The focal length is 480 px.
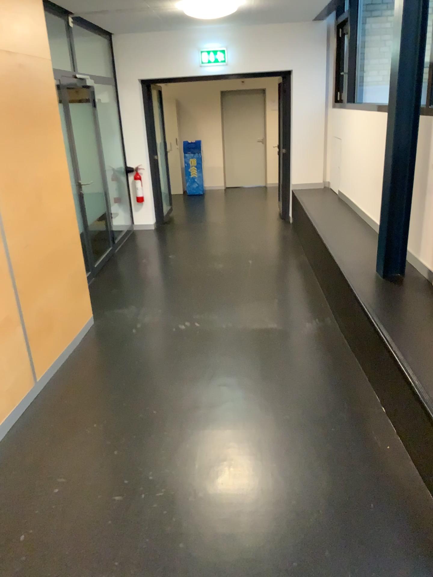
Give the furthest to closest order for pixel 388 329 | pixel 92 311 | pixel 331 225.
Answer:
pixel 331 225, pixel 92 311, pixel 388 329

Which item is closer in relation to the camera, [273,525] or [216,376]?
[273,525]

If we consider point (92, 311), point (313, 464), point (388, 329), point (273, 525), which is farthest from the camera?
point (92, 311)

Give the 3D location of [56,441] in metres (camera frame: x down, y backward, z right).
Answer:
(0.82, -2.47, -0.82)

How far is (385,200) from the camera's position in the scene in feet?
10.9

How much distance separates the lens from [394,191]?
3.25 m

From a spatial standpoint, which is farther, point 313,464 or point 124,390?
point 124,390

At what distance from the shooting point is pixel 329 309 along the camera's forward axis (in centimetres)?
413

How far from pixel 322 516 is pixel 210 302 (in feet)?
8.84

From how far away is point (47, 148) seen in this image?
3.24 metres

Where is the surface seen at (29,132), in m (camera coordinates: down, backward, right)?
(-0.92, -2.97, -1.15)

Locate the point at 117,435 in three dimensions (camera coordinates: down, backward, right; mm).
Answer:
(797, -2508, -512)

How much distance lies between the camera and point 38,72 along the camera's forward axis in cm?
315

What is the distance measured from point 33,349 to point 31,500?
1045 mm

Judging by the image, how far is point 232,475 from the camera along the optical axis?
2154 millimetres

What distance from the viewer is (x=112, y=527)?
6.19ft

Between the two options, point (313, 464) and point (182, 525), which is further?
point (313, 464)

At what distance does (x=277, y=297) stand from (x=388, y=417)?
2188mm

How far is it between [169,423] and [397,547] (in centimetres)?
126

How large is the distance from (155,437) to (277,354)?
121 cm

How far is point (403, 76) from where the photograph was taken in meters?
2.99

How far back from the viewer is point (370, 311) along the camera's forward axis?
2.88 metres

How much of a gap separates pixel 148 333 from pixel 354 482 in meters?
2.12
